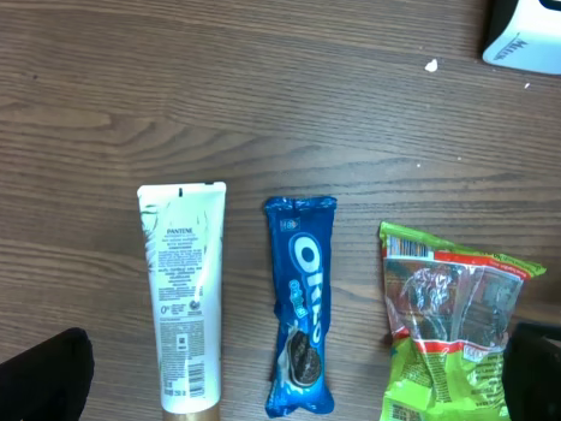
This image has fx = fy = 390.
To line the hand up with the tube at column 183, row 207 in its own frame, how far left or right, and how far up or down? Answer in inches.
3.8 left; 2.8 down
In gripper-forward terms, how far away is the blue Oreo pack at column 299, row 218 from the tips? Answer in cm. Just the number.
22.3
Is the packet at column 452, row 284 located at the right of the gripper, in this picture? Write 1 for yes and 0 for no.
1
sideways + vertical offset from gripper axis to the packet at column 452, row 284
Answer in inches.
5.6 right; 5.3 down
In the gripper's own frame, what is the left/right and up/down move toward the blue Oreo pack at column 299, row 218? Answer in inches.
0.2 right; 3.0 down
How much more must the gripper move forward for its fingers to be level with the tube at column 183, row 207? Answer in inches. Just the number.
9.3
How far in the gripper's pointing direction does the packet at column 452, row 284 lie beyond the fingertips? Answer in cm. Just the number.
21.3
